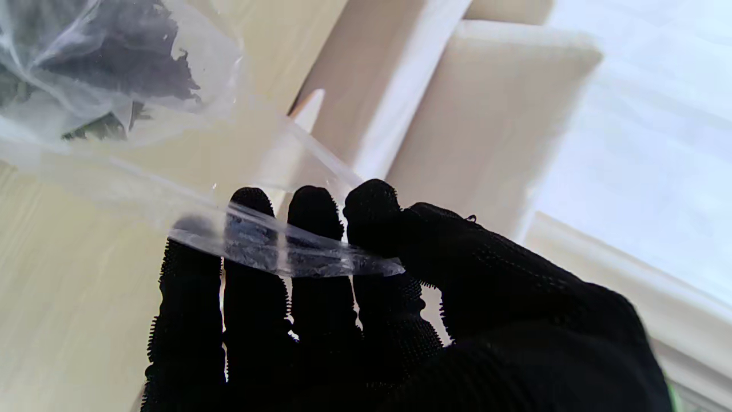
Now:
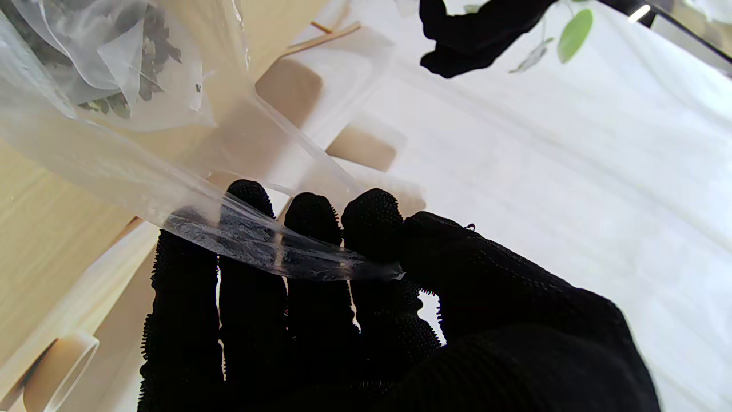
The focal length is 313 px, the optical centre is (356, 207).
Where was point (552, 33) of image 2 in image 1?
out of view
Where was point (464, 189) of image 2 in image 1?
[647, 33]
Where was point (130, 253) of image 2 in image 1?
[288, 152]
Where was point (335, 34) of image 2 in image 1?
out of view
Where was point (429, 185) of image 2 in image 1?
[597, 36]
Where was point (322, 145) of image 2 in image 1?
[454, 14]
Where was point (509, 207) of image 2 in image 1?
[716, 45]
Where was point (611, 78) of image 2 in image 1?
out of view
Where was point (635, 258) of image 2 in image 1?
out of view
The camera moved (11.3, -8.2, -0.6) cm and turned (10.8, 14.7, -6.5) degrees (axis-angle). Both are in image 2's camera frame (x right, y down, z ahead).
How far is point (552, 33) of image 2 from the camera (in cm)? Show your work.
Match in image 1: out of view, so can't triangulate
Depth: about 78.8 cm
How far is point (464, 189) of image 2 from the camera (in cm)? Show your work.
Match in image 1: (647, 33)
Lens distortion: too large to triangulate
Depth: about 59.5 cm
